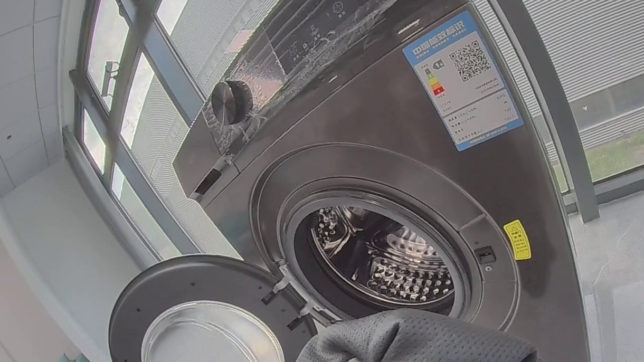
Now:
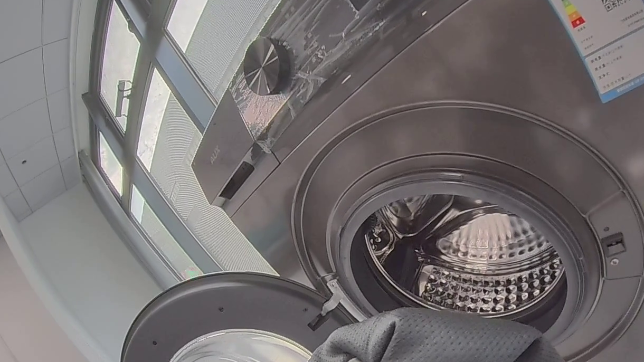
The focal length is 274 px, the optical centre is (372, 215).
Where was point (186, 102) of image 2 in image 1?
[169, 85]
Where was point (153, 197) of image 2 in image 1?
[133, 174]
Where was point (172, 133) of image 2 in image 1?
[154, 112]
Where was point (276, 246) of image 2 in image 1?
[242, 237]
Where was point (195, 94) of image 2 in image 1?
[178, 79]
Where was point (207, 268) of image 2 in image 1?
[183, 248]
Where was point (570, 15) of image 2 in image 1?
[432, 85]
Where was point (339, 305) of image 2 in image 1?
[288, 286]
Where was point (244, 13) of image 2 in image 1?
[229, 7]
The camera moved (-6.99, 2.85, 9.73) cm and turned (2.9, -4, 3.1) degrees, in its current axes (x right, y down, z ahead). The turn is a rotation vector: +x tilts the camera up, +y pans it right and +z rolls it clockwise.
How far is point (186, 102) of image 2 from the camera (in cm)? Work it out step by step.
Same point in image 1: (169, 85)
Lens distortion: too large to triangulate
Estimated depth ≈ 126.2 cm
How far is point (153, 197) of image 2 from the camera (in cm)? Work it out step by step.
Same point in image 1: (133, 174)
Lens distortion: too large to triangulate
Estimated depth ≈ 224.4 cm
